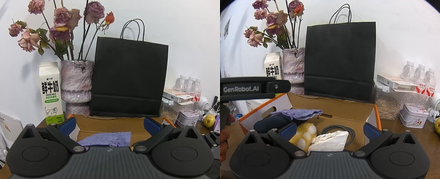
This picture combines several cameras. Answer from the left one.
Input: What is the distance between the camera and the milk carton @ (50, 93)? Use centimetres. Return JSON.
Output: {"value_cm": 31.7}
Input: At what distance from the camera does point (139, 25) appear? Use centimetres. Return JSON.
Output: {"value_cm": 40.3}
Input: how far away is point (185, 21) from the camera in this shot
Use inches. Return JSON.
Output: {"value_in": 14.7}
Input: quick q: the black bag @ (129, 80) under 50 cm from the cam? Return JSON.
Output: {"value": true}
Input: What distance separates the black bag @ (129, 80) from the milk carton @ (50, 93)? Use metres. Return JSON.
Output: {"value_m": 0.269}
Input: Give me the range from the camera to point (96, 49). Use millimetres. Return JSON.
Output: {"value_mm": 337}
